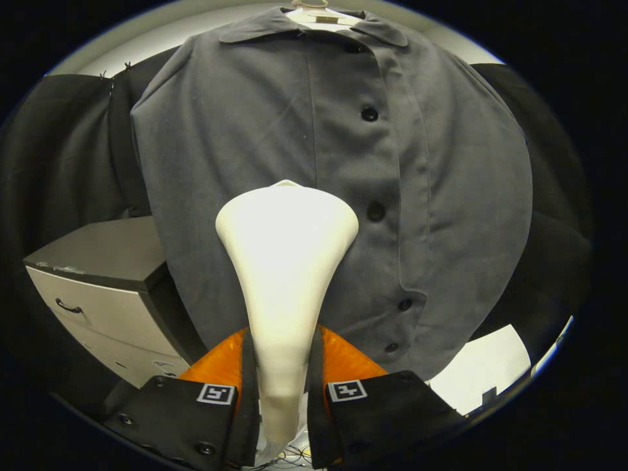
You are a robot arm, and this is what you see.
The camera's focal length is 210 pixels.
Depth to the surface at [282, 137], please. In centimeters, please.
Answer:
About 16.2 centimeters.
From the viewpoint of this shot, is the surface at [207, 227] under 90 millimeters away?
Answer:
No.
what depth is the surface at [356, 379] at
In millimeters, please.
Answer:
About 69 millimeters.
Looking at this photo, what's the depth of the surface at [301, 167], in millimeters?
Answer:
About 171 millimeters.
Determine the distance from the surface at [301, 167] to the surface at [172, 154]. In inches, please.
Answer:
About 5.0 inches.
